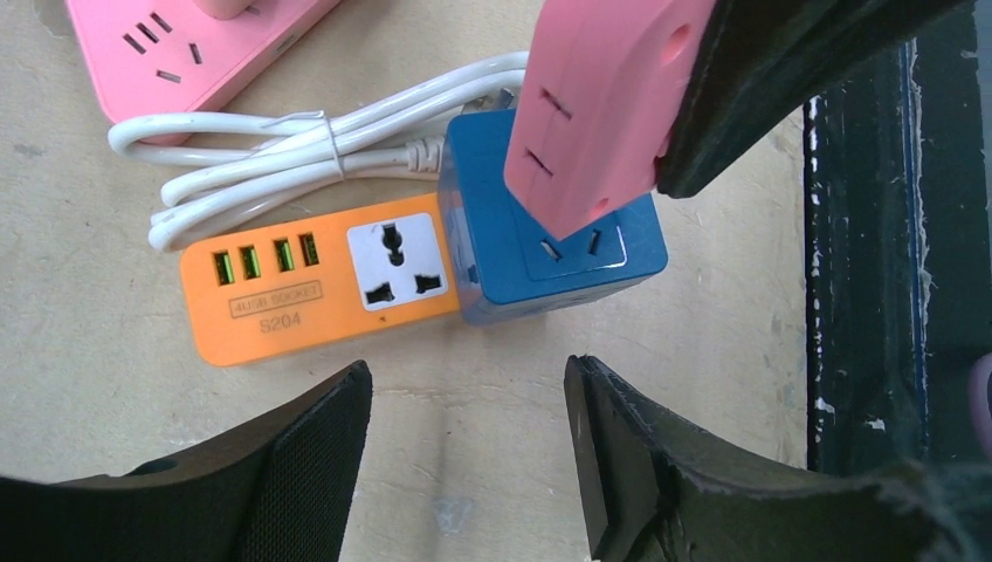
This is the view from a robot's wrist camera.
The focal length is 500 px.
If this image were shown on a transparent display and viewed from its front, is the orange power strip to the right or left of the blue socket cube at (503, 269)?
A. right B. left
B
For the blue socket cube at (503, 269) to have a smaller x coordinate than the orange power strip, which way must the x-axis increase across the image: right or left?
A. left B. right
A
